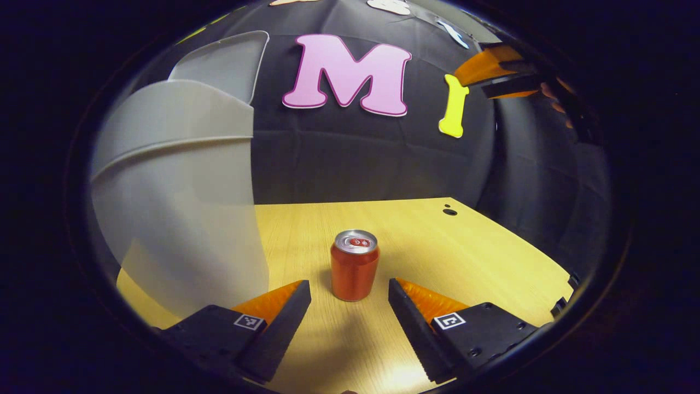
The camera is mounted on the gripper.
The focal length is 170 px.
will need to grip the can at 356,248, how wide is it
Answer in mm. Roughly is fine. 59 mm
